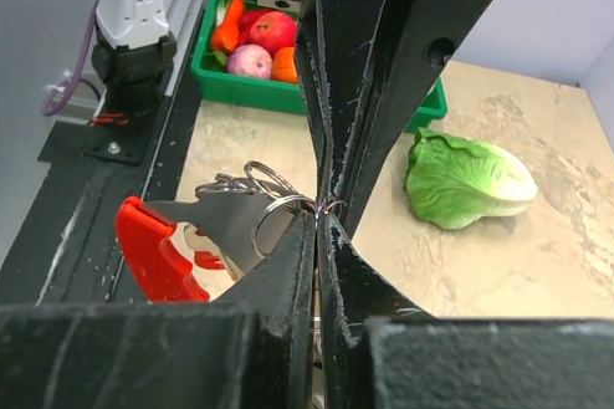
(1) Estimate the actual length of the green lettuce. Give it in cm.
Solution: 16.7
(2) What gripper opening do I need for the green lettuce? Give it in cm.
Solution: 11.7
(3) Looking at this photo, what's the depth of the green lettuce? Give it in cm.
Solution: 62.5
